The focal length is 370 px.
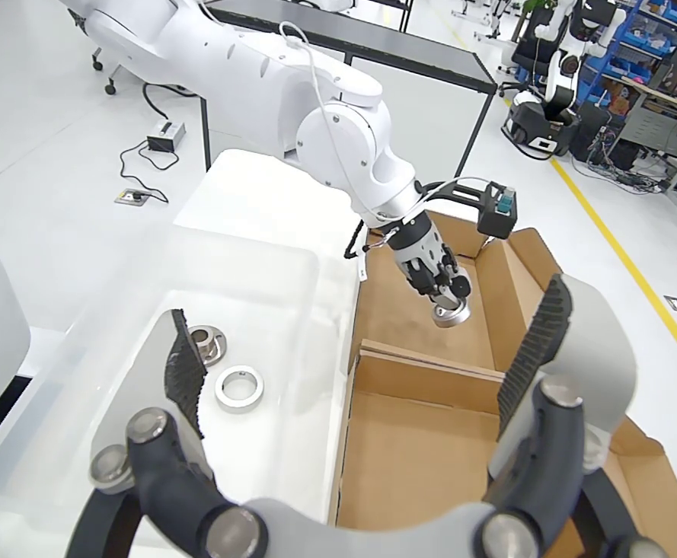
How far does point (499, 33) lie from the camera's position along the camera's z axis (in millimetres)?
5134

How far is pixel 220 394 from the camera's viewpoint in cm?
39.2

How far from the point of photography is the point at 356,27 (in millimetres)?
1064

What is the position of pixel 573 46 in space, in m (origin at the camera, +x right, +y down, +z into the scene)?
(2.129, -2.157, 3.116)

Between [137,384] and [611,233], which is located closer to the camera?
[137,384]

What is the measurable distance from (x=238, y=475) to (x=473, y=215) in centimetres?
65.7

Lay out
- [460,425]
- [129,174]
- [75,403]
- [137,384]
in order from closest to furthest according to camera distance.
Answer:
1. [137,384]
2. [75,403]
3. [460,425]
4. [129,174]

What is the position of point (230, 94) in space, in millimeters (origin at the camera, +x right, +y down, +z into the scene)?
(-101, -170, 351)

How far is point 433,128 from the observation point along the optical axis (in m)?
0.97

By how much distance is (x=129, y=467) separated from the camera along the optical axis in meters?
0.07

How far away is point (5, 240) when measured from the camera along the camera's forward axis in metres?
1.60

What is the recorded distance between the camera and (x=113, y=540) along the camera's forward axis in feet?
0.23

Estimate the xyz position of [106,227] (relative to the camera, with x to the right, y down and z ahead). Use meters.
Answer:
(-1.041, -0.226, 1.741)

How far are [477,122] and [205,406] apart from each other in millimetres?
921

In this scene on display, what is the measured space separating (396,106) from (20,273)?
1528 millimetres

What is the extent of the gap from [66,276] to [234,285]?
1.36 meters

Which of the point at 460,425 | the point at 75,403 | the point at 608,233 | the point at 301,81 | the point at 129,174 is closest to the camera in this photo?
the point at 301,81

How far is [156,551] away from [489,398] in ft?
1.15

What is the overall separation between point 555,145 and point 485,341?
3470 millimetres

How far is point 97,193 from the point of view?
1.90m

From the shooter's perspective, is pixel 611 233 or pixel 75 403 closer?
pixel 75 403

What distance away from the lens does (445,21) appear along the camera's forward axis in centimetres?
498.8

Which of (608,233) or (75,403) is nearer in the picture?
(75,403)
